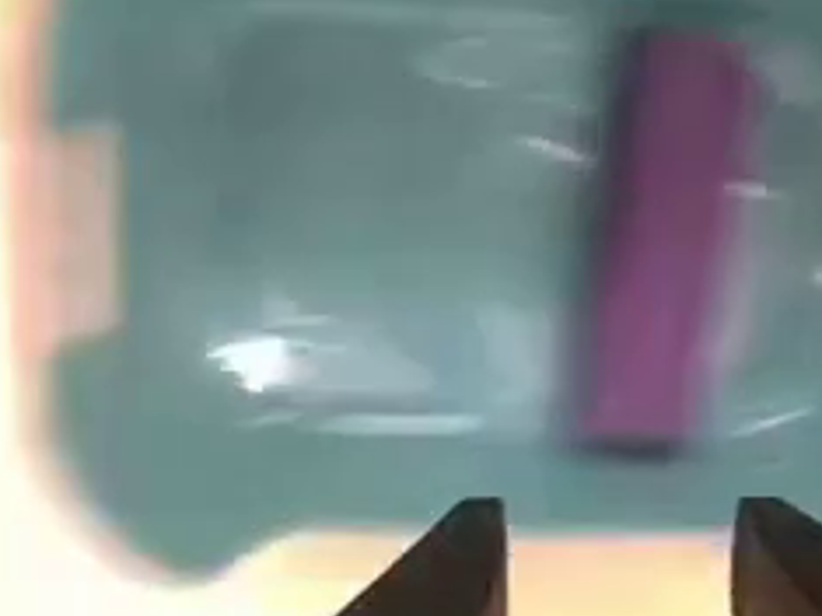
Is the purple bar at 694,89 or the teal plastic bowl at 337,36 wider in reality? the teal plastic bowl
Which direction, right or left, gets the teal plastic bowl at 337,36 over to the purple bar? right
